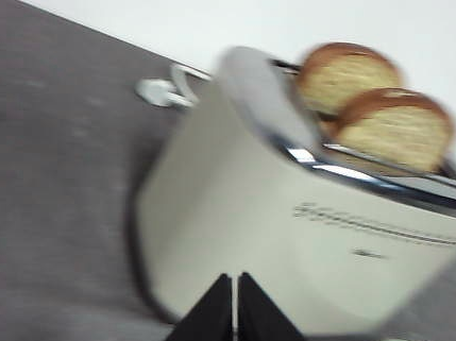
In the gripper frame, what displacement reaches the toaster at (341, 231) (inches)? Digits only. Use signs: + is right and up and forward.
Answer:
[2.7, -3.1, 7.1]
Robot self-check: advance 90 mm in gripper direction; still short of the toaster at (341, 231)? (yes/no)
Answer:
Yes.
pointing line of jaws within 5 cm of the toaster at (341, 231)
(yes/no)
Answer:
No.
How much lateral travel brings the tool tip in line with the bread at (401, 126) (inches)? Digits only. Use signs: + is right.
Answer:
4.3
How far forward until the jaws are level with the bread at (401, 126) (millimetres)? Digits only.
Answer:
208
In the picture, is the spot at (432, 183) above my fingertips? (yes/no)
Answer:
Yes.
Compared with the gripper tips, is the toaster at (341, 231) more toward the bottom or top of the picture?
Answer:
Top.
